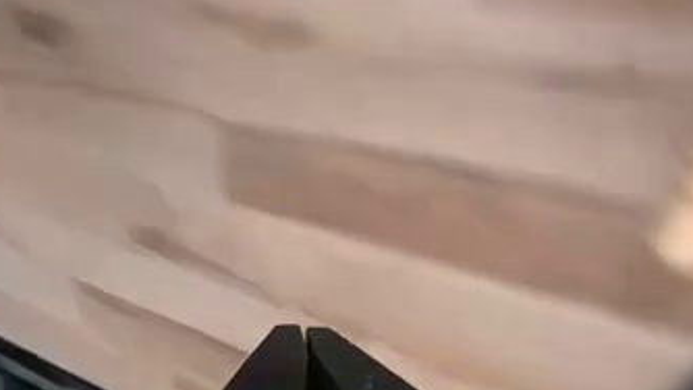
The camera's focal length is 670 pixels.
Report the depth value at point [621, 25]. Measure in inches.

8.0 inches.

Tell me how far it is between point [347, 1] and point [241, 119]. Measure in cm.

7.1 centimeters.

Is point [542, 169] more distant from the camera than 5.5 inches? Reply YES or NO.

YES.

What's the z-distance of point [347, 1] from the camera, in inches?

9.2 inches.

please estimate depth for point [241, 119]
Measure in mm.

278 millimeters.

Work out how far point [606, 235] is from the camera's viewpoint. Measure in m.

0.233 meters.

